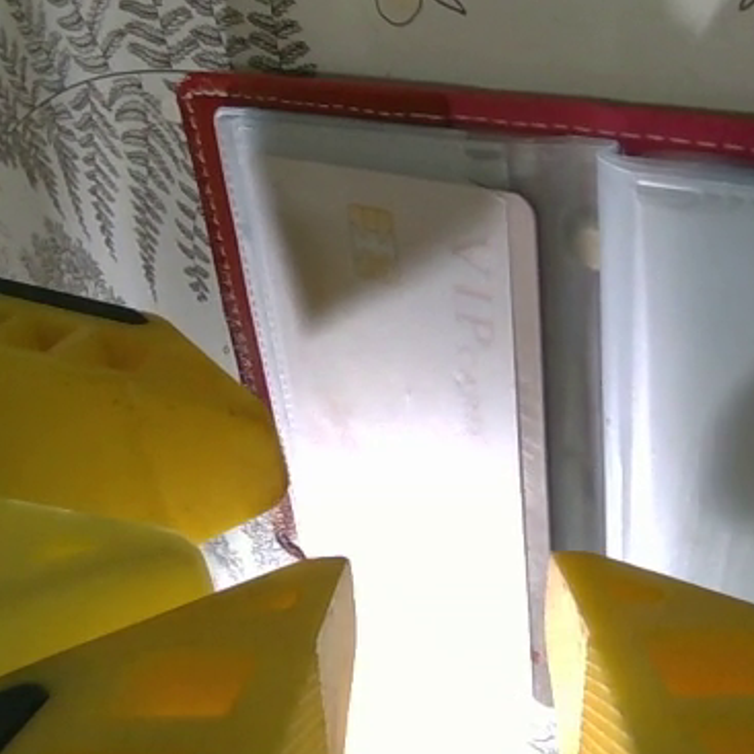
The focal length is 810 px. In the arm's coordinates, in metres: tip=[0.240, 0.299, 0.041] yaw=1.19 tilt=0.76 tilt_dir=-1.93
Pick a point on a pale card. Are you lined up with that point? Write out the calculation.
Pale card: pixel (413, 411)
Spot straight below the gripper: (572, 490)
Error right in the picture ≈ -0.027 m
Error up in the picture ≈ 0.001 m
Picture right, in the arm's axes = (cos(yaw), sin(yaw)) = (cos(1.19), sin(1.19)) = (0.372, 0.928)
Picture up, in the arm's axes = (-sin(yaw), cos(yaw)) = (-0.928, 0.372)
Move = error right × picture right + error up × picture up = -0.027 × (0.372, 0.928) + 0.001 × (-0.928, 0.372) = (-0.011, -0.025) m
Target = tip + move = (0.240, 0.299) + (-0.011, -0.025) = (0.229, 0.274) m
Length of the move = √((-0.011)² + (-0.025)²) = 0.027 m
Lined up (within 0.02 m)? 0.027 ≥ 0.02, so no
